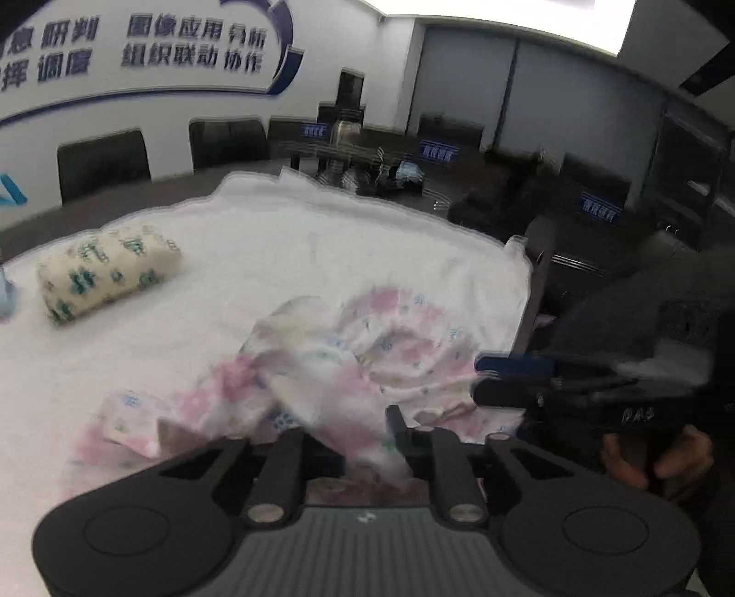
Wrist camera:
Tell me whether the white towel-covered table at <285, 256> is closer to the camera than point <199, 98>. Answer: yes
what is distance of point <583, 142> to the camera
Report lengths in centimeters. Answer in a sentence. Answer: Looking through the camera, point <583, 142> is about 278.2cm away.
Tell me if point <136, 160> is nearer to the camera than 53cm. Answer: no
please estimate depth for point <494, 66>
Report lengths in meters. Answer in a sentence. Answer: The depth of point <494, 66> is 2.842m.
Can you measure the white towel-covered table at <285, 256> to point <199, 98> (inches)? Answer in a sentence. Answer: The straight-line distance between the white towel-covered table at <285, 256> and point <199, 98> is 106.3in.
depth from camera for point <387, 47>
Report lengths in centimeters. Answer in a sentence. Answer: From where the picture was taken, point <387, 47> is about 310.4cm away.
